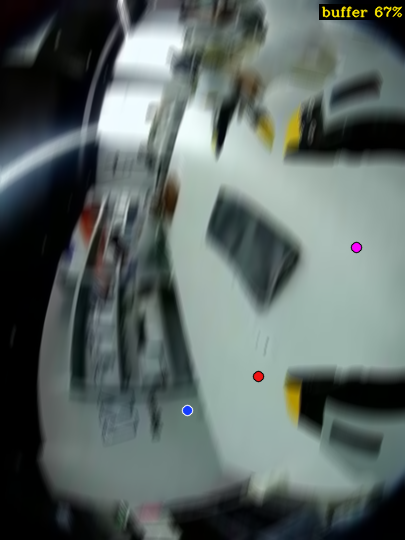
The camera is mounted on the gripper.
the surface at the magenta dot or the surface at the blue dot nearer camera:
The surface at the magenta dot.
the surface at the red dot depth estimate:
42 centimeters.
